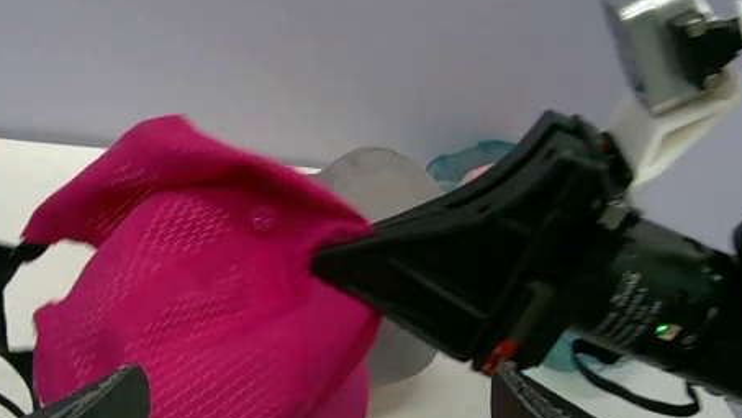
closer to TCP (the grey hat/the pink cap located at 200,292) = pink cap
